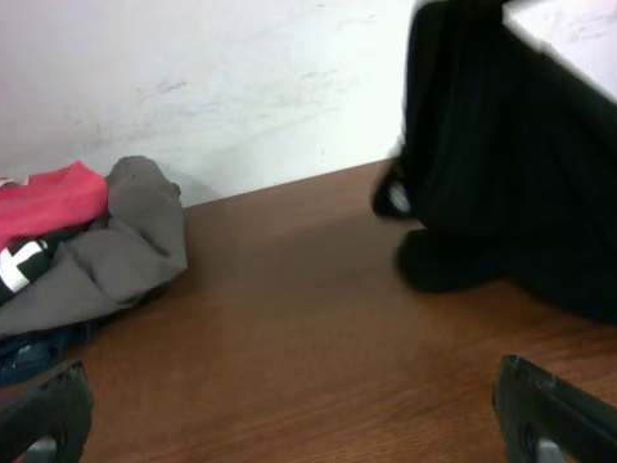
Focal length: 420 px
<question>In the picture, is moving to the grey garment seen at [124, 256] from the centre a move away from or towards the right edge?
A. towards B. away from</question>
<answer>B.</answer>
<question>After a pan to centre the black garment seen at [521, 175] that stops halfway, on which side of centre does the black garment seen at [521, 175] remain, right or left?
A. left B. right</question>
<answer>B.</answer>
